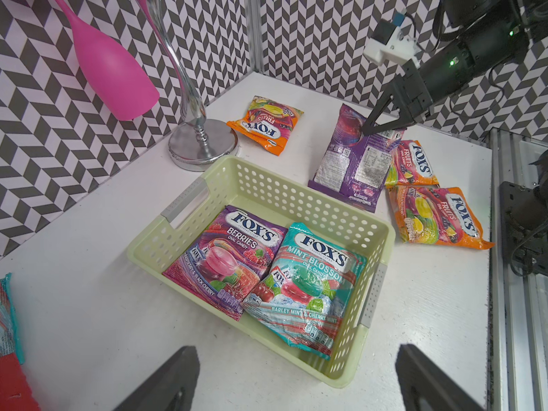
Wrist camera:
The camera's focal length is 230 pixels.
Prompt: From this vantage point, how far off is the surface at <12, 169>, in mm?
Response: ~374 mm

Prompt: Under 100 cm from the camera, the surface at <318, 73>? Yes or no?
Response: yes

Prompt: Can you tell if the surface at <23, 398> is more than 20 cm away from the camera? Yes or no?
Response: yes

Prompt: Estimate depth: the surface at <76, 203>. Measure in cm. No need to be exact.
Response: ~47 cm

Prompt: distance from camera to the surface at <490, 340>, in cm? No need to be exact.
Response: ~30 cm

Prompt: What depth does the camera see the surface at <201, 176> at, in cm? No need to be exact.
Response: ~37 cm

